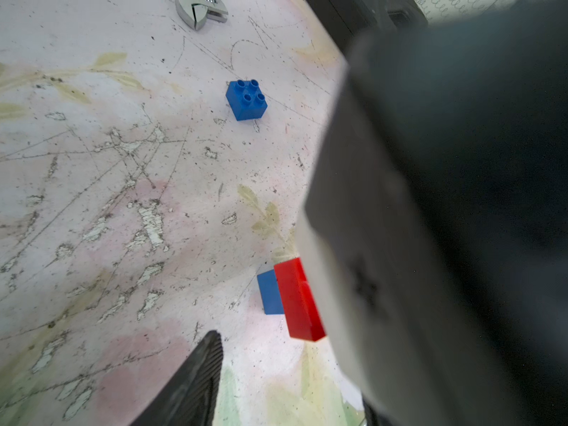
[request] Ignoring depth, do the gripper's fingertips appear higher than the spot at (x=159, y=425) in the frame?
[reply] yes
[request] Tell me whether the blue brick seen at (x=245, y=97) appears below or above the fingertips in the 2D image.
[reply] above
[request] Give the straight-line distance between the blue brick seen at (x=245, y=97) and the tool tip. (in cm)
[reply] 22.0
